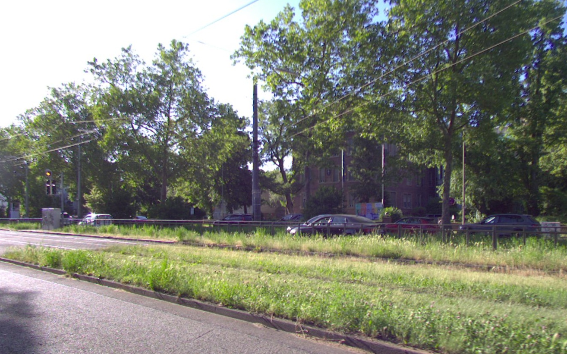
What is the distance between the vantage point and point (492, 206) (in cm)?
3994

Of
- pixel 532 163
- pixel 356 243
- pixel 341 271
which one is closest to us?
pixel 341 271

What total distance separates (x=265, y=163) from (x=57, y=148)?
87.7 ft

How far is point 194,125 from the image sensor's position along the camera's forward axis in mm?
46051

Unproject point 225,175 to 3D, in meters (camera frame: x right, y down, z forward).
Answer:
(-7.35, -0.14, 54.79)

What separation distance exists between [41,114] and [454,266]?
59.9 metres

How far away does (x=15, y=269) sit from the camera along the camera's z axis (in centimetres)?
1158

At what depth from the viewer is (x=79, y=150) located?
166 feet

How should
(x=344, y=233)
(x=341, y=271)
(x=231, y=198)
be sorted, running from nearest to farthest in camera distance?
(x=341, y=271)
(x=344, y=233)
(x=231, y=198)

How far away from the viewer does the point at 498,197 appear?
3683cm

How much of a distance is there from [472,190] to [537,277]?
101ft

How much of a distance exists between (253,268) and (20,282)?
509 centimetres

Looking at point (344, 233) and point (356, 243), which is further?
point (344, 233)

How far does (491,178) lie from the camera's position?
3718 cm

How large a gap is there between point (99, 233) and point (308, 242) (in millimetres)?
16695

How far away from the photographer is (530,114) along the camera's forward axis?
41.5 metres

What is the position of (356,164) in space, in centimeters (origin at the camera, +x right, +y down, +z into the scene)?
(955, -157, 5610)

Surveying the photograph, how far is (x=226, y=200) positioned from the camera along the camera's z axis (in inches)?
2210

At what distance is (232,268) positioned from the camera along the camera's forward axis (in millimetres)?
10684

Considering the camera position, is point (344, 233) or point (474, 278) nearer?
point (474, 278)

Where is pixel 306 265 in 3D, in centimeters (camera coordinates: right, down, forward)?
(56, 206, 1016)

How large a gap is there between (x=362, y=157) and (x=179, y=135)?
24526 mm

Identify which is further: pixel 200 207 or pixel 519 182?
pixel 200 207
